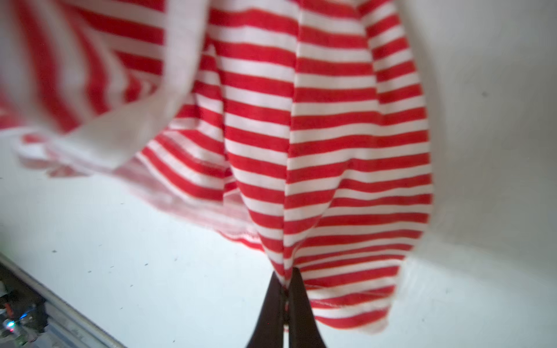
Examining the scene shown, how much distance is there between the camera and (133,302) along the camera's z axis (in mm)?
211

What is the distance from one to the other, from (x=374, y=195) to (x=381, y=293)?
6.0 cm

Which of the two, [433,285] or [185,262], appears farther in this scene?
[185,262]

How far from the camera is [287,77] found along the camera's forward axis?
7.7cm

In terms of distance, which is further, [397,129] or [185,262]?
[185,262]

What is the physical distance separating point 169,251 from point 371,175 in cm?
17.8

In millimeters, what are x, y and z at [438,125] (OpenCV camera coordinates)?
(72, -20, 91)

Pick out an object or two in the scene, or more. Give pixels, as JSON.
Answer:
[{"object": "hem", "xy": [355, 320]}]

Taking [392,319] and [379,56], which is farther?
[392,319]

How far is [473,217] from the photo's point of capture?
0.096m

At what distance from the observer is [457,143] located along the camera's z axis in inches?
3.58

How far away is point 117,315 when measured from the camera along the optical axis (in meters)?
0.228

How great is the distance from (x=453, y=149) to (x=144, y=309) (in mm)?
297

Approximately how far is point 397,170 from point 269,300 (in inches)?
3.16

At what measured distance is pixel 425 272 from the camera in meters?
0.109

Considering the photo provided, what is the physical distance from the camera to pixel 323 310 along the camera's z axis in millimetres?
116

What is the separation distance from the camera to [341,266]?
11.1 cm

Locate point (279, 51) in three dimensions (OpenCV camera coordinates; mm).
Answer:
(-2, -42, 75)
